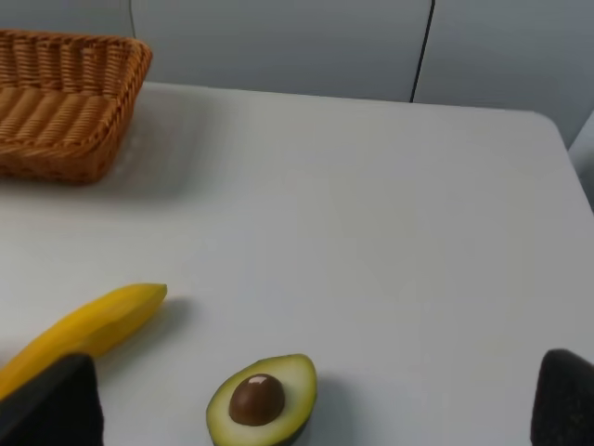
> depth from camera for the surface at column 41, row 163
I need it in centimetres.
Its depth is about 49.7 centimetres.
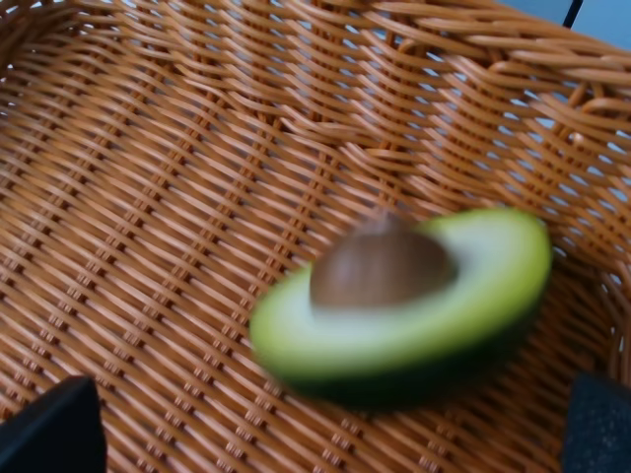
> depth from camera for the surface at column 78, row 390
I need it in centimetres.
Its depth is about 10.7 centimetres.
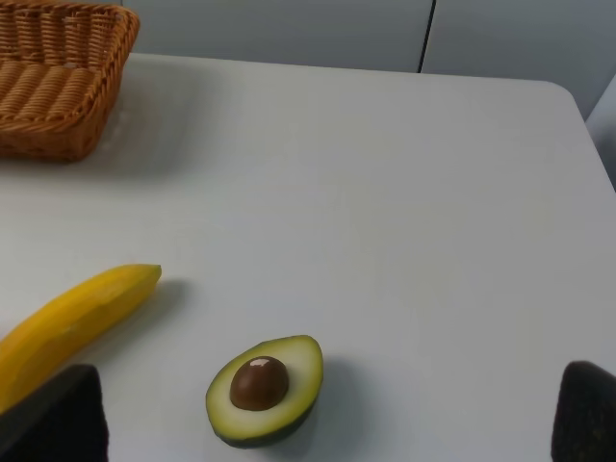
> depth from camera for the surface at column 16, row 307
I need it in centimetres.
Its depth is about 42.2 centimetres.
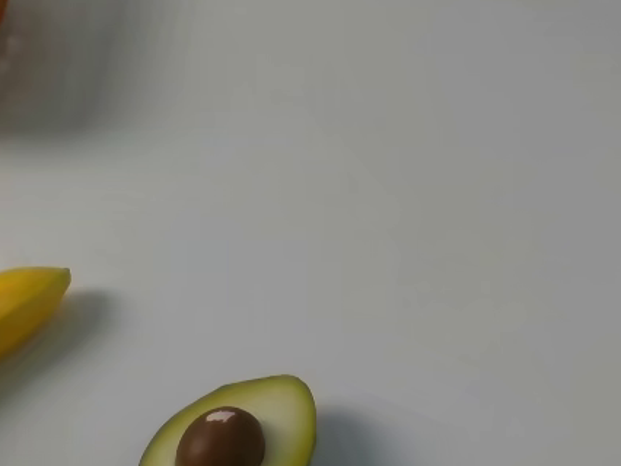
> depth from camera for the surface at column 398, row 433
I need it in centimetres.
Its depth is about 40.7 centimetres.
